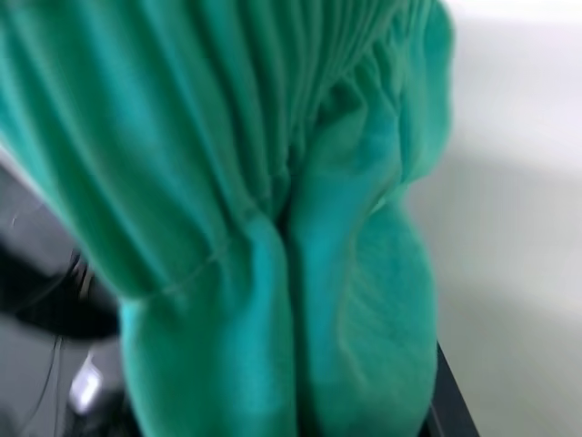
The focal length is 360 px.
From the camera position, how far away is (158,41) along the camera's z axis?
55 millimetres

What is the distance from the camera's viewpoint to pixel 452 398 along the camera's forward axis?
0.241 ft

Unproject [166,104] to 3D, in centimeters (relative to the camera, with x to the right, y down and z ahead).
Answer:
(-1.9, -1.8, 5.7)

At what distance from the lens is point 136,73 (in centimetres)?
5.5

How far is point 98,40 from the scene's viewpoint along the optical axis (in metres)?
0.054

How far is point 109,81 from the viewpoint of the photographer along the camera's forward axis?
56mm

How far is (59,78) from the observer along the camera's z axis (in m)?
0.054

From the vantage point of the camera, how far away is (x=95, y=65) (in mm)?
55

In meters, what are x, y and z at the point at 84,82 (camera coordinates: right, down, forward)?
(-0.032, -0.021, 0.055)

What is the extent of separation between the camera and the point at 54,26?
0.053 m

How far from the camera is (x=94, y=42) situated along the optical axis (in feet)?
0.178

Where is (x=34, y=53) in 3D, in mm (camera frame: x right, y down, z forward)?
(-38, -25, 53)
